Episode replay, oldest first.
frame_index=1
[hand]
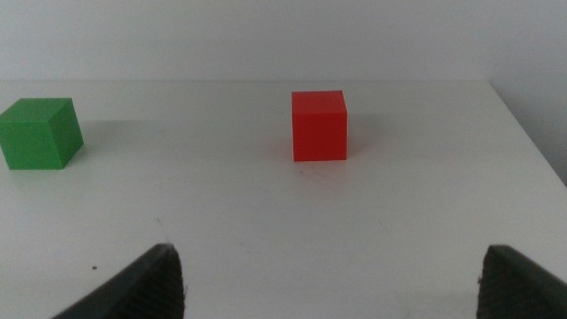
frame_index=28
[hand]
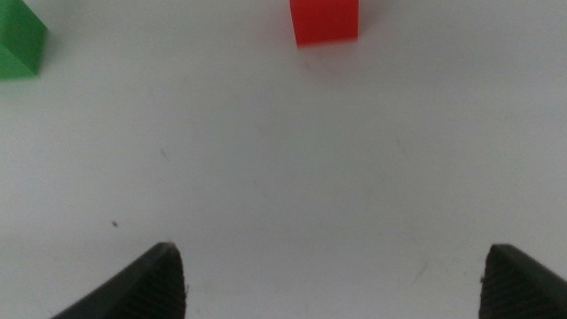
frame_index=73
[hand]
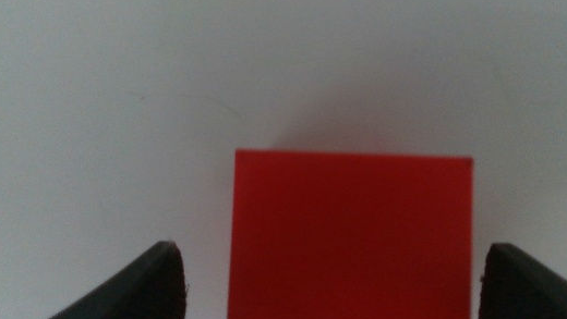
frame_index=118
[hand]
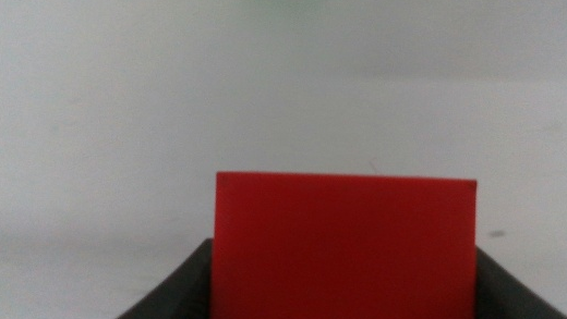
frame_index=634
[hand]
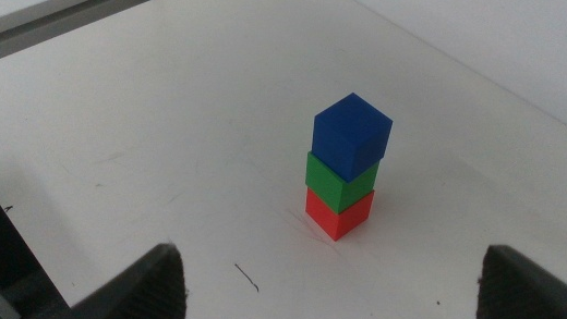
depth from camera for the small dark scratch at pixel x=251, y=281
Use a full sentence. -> The distance between the lens and the small dark scratch at pixel x=251, y=281 is 49.4 cm.
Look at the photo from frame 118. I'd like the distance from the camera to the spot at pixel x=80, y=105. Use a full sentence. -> The range from the camera to the spot at pixel x=80, y=105 is 27.1 cm.
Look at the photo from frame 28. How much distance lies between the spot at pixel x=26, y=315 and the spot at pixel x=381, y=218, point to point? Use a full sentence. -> The distance from the spot at pixel x=26, y=315 to the spot at pixel x=381, y=218 is 24.7 cm.
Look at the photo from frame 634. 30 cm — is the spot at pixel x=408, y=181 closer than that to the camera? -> no
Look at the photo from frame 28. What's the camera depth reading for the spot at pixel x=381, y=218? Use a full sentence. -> The camera's distance to the spot at pixel x=381, y=218 comes out to 33.7 cm.
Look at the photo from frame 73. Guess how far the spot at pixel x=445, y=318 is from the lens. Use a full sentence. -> The camera's distance to the spot at pixel x=445, y=318 comes out to 10.6 cm.
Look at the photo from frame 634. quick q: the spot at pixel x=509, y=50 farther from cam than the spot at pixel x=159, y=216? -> yes
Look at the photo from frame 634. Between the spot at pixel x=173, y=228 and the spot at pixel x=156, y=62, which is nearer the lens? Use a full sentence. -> Of the spot at pixel x=156, y=62 and the spot at pixel x=173, y=228, the camera is closer to the spot at pixel x=173, y=228.
